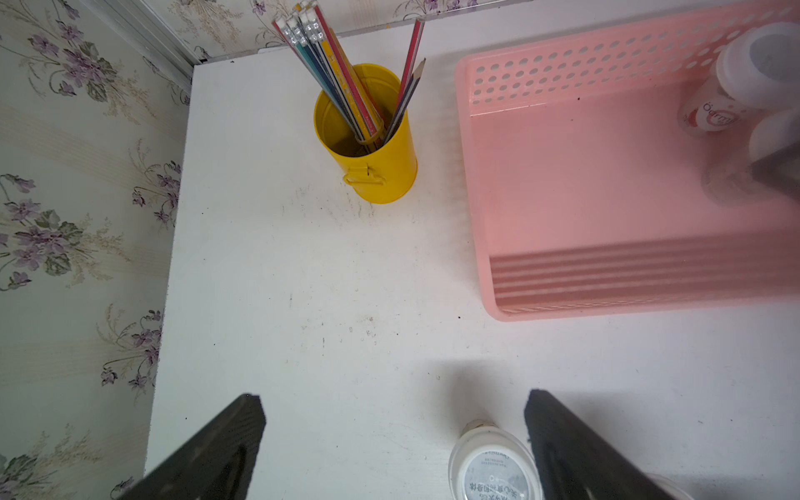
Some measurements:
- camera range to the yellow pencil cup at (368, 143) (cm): 29
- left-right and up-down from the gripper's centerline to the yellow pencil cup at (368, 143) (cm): left: 3, up: 5
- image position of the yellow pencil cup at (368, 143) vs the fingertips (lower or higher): higher
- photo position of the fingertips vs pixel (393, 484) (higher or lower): higher
